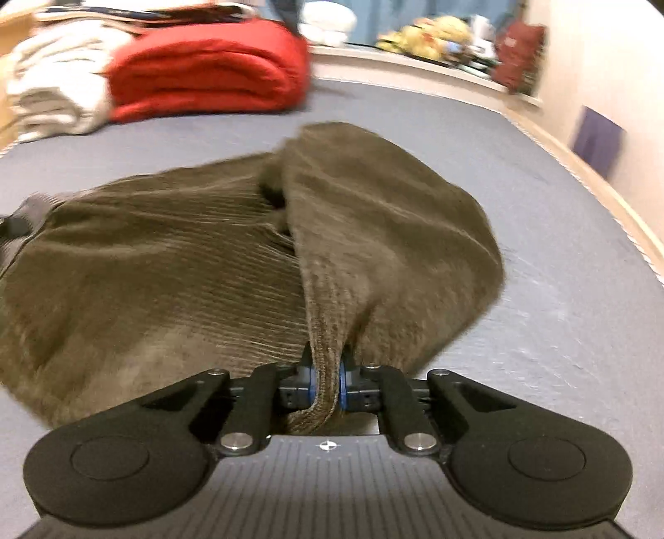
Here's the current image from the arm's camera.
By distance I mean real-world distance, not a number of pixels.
How far off is pixel 534,182 from pixel 263,455?
76.1 centimetres
How far off is pixel 550,88 from pixel 194,118?
146.7 centimetres
How far off is pixel 548,98 from pixel 448,359?
148.4 centimetres
Compare pixel 263,455 with pixel 194,118: which one is closer to the camera?
Pixel 263,455
At what distance from the camera does pixel 531,156 appear?
72.3 centimetres
Give me the depth of pixel 534,182.
57.8 centimetres
